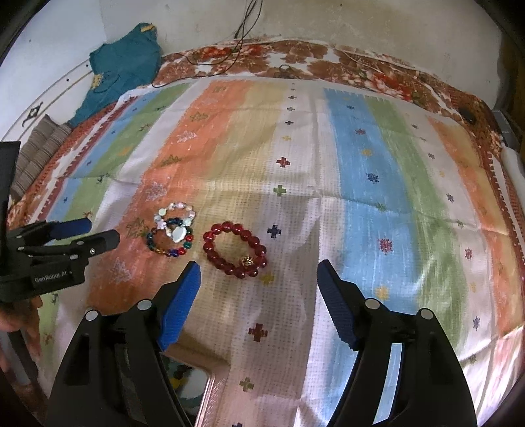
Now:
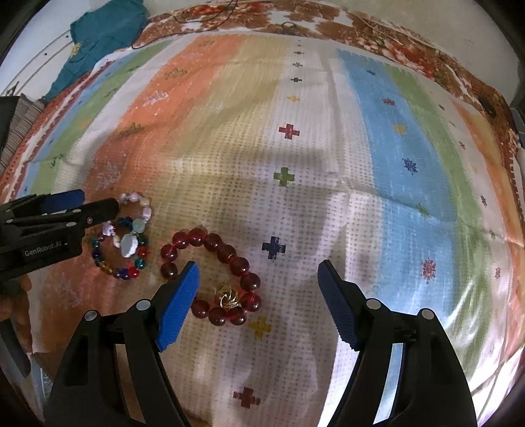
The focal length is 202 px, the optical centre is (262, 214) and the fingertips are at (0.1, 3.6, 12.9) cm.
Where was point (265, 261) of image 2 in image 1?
[269, 239]
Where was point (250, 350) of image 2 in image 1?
[261, 294]
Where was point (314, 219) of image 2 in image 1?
[298, 214]
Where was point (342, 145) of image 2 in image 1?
[319, 169]
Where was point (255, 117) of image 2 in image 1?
[260, 153]
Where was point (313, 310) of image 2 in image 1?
[300, 267]
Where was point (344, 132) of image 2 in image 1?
[321, 160]
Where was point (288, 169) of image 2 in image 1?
[282, 186]
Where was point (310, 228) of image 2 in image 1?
[296, 219]
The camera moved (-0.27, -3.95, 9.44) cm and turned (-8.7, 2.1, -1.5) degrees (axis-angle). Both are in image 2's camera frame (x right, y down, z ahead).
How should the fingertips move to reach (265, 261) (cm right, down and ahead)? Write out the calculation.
Match in image 1: (269, 239)
Lens distortion: small
With the camera's turn undone = (269, 239) rotated by (8.7, -2.1, 1.5) degrees = (261, 208)
Disparity in y = 208 − 261 = -53 px
Pixels from centre = 208 − 214 = -6 px
Depth = (focal length × move down − pixels from centre × move ahead) / disparity = (202 × (-3.95) − (-6) × 9.44) / (-53) = (-797.9 − (-56.64)) / (-53) = -741.26 / (-53) = 14.0 cm
Right of the camera = (x − centre x) × depth / focal length = (265 − 262) × 14.0 / 202 = 0.2 cm
Down from the camera = (y − centre y) × depth / focal length = (261 − 214) × 14.0 / 202 = 3.3 cm
From the fingertips = (right, down, depth) − fingertips = (0.2, 3.3, 14.0) − (0.1, 3.6, 12.9) = (0.1, -0.3, 1.1) cm
If I closed now, would that point be between the fingertips? maybe
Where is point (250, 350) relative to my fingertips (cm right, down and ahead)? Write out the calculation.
Match in image 1: (261, 294)
Lens distortion: too large to triangulate
Estimated depth ≈ 11.3 cm
Right of the camera ≈ -0.7 cm
Down from the camera ≈ 9.1 cm
From the fingertips = (right, down, depth) − fingertips = (-0.7, 9.1, 11.3) − (0.1, 3.6, 12.9) = (-0.8, 5.5, -1.6) cm
If I closed now, would that point be between the fingertips? no
